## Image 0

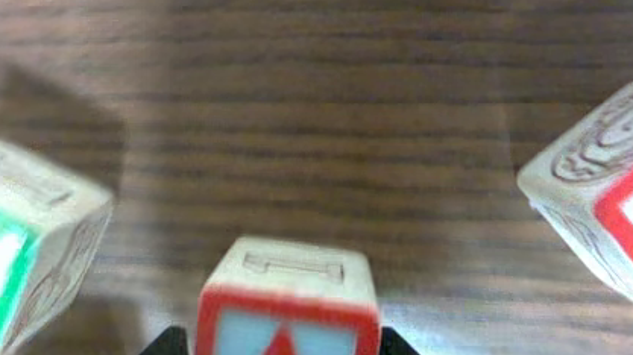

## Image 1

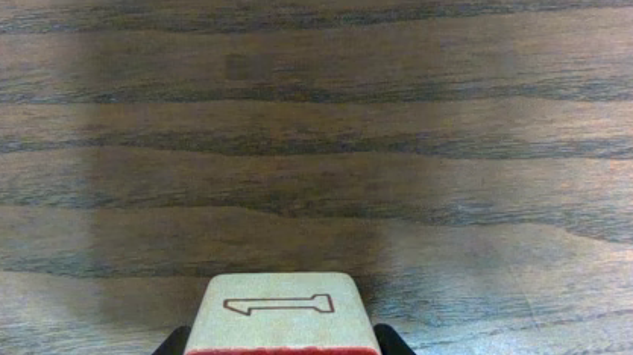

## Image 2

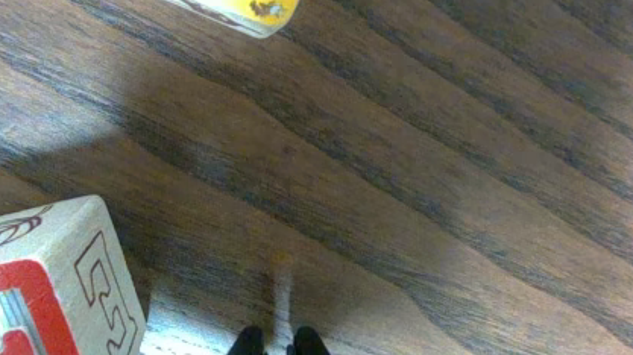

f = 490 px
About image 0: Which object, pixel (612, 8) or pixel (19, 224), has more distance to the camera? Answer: Pixel (612, 8).
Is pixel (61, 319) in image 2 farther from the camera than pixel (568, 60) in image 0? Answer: No.
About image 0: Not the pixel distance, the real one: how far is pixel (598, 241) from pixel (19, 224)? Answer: 9.5 centimeters.
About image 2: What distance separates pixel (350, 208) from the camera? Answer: 9.4 centimeters.
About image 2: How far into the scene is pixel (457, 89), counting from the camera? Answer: 9.2 centimeters.
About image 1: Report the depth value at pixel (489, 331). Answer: 10.5 centimeters.
